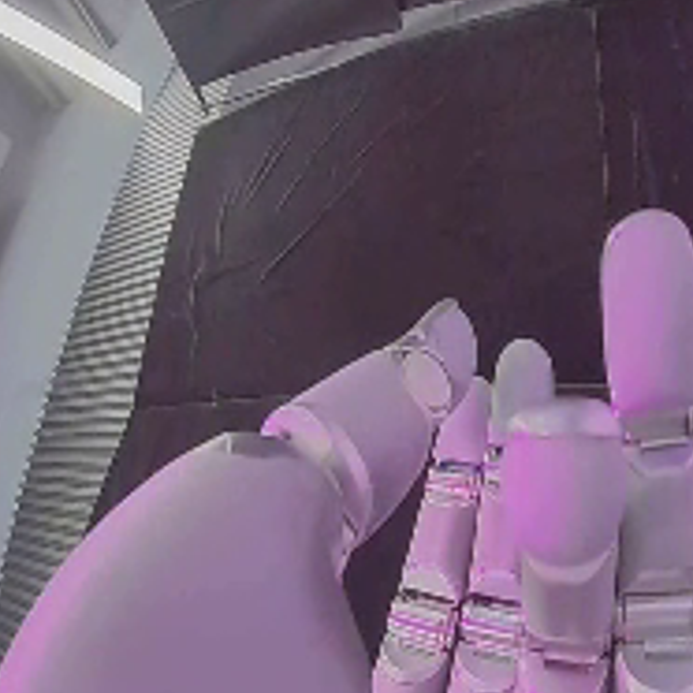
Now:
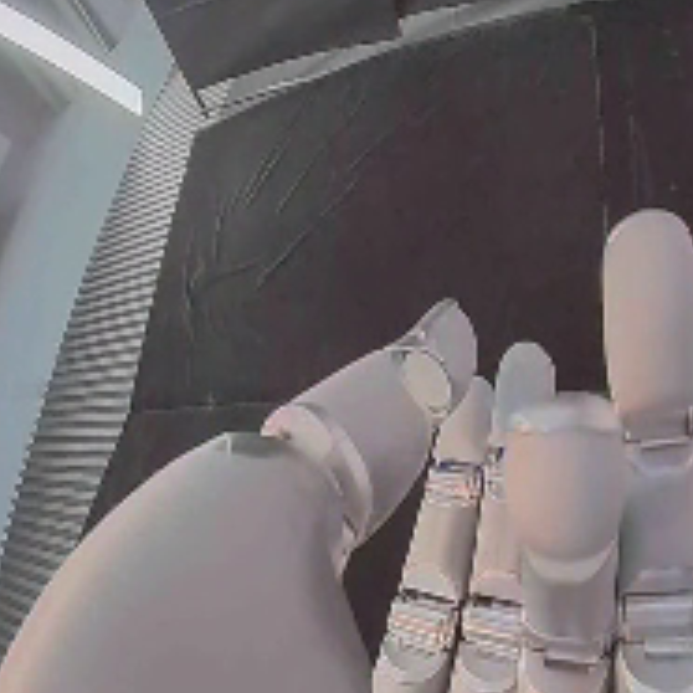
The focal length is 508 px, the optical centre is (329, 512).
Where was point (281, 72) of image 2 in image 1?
[280, 68]
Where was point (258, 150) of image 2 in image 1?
[260, 147]
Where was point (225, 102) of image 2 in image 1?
[226, 98]
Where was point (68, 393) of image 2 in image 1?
[73, 390]
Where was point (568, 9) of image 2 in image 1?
[568, 1]
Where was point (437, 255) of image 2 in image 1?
[437, 251]
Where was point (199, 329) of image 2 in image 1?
[201, 326]
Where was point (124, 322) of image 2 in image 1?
[128, 319]
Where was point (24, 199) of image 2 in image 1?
[25, 198]
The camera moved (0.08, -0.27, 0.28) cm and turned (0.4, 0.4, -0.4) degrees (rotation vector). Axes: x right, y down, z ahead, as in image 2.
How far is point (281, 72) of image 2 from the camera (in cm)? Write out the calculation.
In image 1: (280, 68)
Lens distortion: too large to triangulate
Depth by eye ≈ 121.8 cm
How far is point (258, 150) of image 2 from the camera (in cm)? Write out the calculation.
In image 1: (260, 147)
Lens distortion: too large to triangulate
Depth by eye ≈ 116.7 cm
